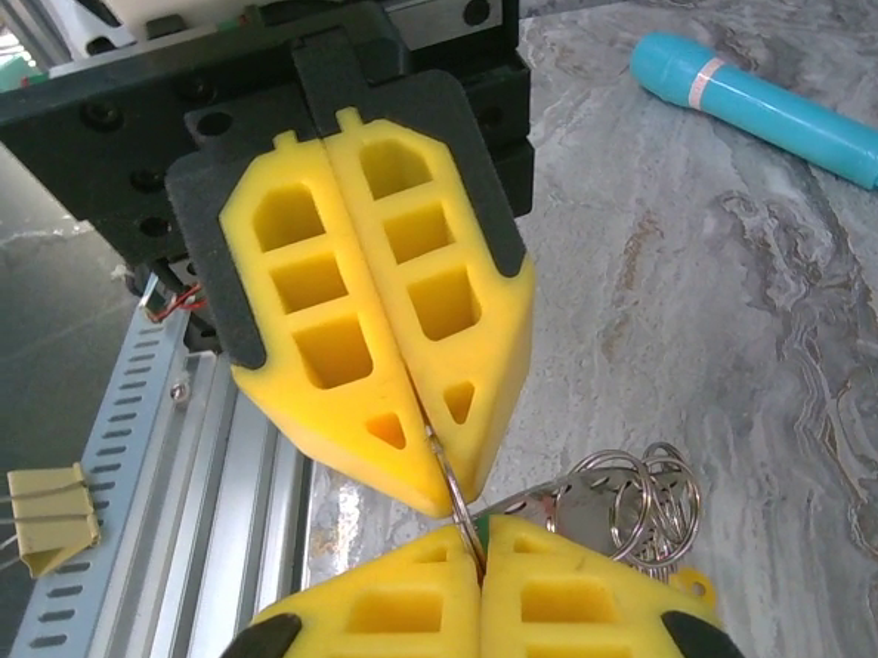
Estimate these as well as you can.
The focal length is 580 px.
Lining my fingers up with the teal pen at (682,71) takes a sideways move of 15.3 cm to the right.
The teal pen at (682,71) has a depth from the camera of 42.3 cm.
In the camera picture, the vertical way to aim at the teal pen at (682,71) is up.
